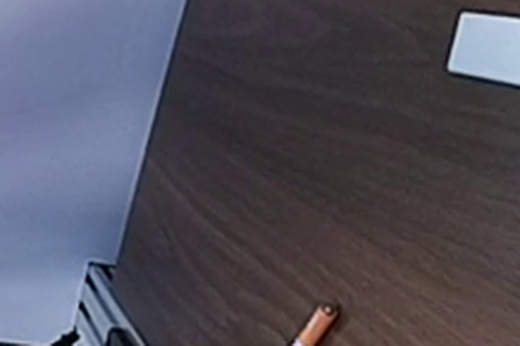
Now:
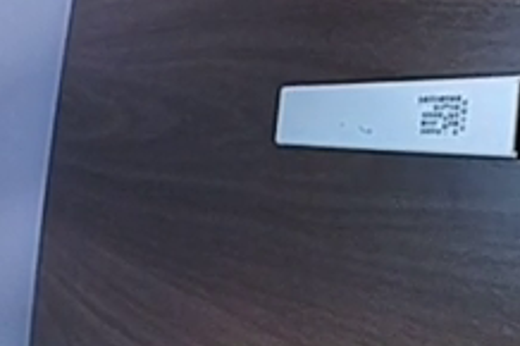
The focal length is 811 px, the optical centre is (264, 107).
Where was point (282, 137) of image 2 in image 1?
[455, 65]
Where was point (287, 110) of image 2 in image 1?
[464, 38]
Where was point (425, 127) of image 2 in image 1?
out of view
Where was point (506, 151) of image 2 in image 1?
out of view
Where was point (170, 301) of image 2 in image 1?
[297, 217]
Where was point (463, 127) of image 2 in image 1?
out of view
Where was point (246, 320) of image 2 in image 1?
[384, 250]
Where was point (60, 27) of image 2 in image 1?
out of view
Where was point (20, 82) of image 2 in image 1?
out of view
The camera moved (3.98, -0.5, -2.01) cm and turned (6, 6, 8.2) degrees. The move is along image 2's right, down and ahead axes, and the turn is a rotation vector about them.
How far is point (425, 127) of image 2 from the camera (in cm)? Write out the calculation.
Match in image 1: out of view, so can't triangulate
Depth ≈ 31.1 cm
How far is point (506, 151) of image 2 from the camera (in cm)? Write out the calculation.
Match in image 1: out of view, so can't triangulate
Depth ≈ 27.5 cm
